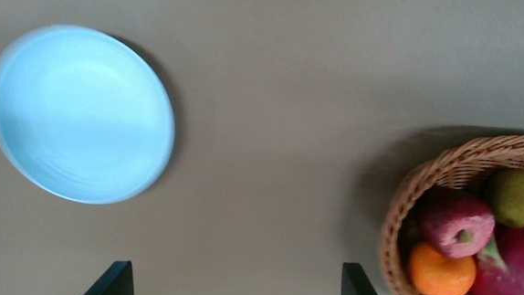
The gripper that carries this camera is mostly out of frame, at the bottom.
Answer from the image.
Is the oval wicker basket at (x=444, y=168) positioned less than 50 centimetres from the arm's fingertips? (Y/N)
=> Y.
Is the blue plate at (x=80, y=112) positioned less than 70 centimetres from the arm's fingertips? (Y/N)
=> Y.
